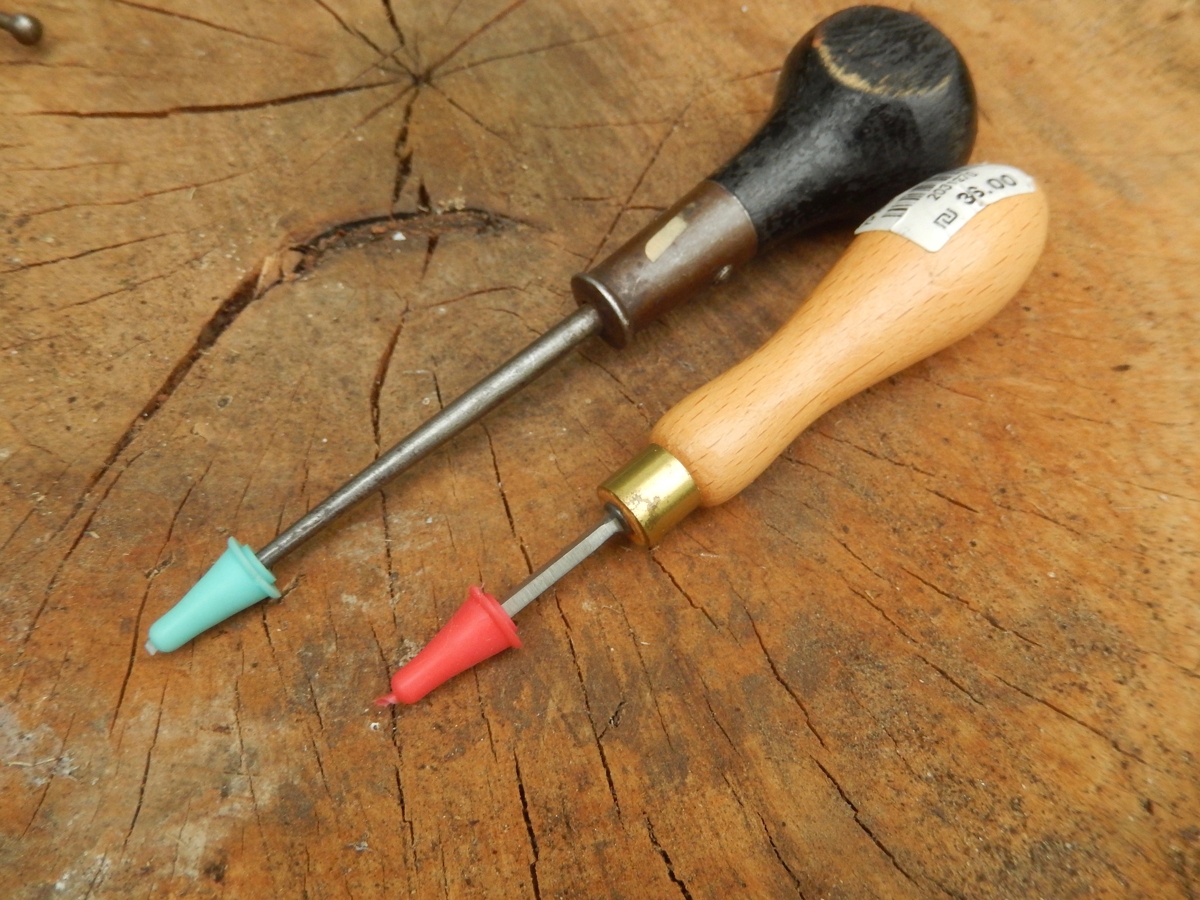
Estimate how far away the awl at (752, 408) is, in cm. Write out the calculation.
Endpoints: (374, 702), (1043, 197)
Actual span: about 16.4 cm
Span in the image = sqrt((1043 - 374)^2 + (702 - 197)^2) = 838 px
Focal length: about 970 px
Distance = focal length * actual span / span in the image = 970 * 16.4 / 838 = 19.0 cm
